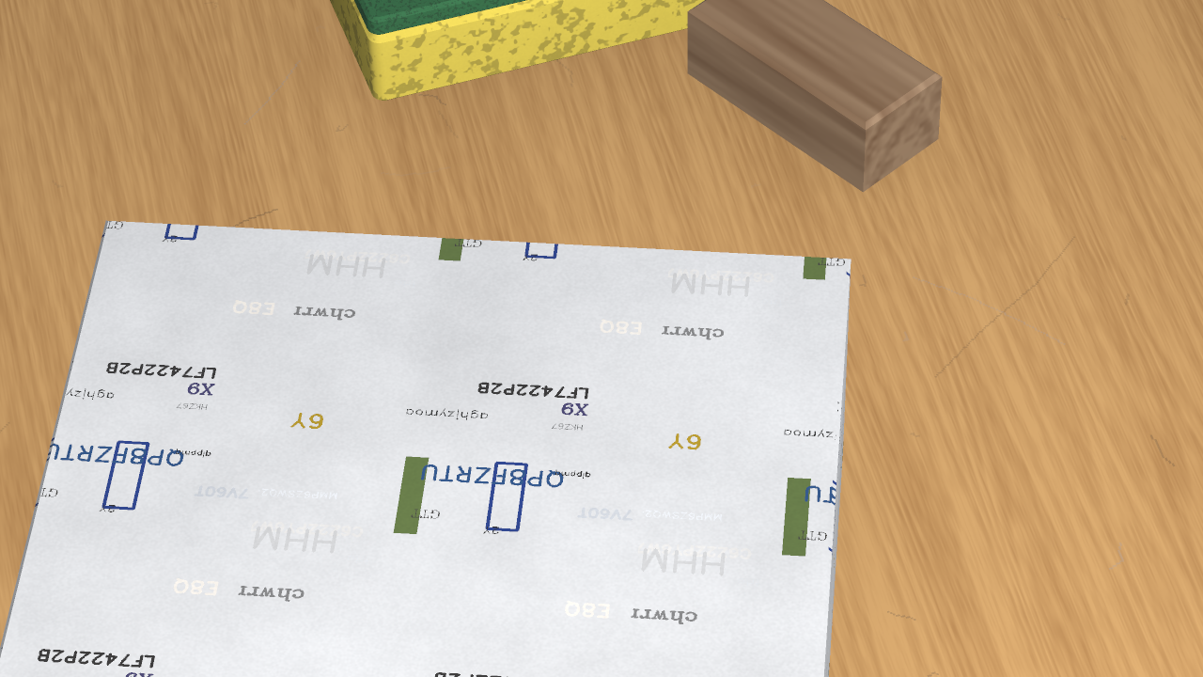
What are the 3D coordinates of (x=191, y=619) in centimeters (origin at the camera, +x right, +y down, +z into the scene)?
(-8.5, 5.8, 84.6)

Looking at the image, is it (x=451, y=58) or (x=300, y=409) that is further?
(x=451, y=58)

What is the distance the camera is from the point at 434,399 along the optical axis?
0.889 meters

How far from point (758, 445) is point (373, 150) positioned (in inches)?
7.91

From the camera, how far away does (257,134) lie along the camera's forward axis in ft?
3.434

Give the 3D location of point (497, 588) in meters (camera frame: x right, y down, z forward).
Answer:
(-0.022, 0.052, 0.851)

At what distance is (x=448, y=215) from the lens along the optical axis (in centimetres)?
102.5

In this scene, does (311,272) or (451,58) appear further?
(451,58)

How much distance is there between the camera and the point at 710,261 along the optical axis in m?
0.918

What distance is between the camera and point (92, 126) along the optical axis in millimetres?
1050

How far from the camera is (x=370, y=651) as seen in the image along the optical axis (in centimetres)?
84.0

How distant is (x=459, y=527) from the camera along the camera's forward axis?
0.863 metres

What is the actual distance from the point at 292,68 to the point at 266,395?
193 mm

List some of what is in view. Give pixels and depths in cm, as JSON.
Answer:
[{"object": "block", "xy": [818, 82], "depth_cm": 102.2}]

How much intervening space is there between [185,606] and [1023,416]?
0.750ft

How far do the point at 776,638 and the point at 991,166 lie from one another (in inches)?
9.04

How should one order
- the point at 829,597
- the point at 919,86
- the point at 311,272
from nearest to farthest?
the point at 829,597 < the point at 311,272 < the point at 919,86

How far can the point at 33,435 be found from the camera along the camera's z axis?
3.196ft
